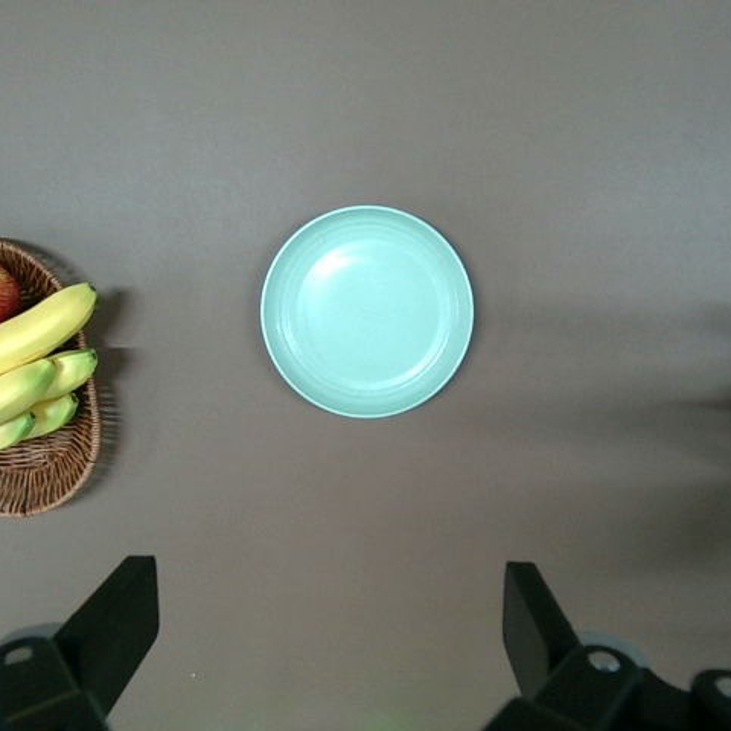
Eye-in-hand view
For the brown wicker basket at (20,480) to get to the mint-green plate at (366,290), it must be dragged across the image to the right.
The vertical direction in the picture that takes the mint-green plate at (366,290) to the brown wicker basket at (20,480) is down.
